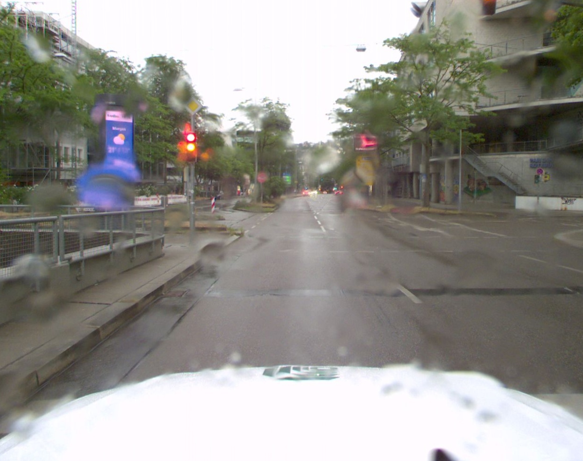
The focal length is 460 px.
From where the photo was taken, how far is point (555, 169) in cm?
3743

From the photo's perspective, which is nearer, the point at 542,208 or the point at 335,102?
the point at 542,208

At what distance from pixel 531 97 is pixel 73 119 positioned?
38531 mm

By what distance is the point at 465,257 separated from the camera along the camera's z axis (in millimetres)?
11186

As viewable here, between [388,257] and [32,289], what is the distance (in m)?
7.82

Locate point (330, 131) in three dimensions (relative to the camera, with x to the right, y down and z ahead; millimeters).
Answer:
(4067, -10123, 46720)

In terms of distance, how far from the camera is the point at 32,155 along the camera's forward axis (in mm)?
41407

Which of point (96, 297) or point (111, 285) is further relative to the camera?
point (111, 285)

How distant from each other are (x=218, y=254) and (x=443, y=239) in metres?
7.92

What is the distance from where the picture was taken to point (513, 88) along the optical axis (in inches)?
1591

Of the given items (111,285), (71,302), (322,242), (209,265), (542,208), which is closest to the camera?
(71,302)

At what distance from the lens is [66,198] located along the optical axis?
35111 millimetres

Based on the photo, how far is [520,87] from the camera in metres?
40.3

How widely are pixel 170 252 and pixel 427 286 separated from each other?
608 centimetres

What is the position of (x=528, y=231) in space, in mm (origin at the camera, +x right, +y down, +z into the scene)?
(9575, -1, 18476)

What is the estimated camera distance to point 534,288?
7462 millimetres

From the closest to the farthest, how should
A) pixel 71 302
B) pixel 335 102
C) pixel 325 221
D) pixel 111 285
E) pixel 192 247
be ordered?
pixel 71 302 < pixel 111 285 < pixel 192 247 < pixel 325 221 < pixel 335 102

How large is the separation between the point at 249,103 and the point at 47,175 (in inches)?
812

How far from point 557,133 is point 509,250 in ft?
120

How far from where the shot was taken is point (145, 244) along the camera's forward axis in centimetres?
935

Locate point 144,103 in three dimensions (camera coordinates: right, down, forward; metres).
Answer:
(-17.15, -14.72, 52.52)

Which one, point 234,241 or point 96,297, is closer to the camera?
point 96,297

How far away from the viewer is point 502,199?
41.0 metres
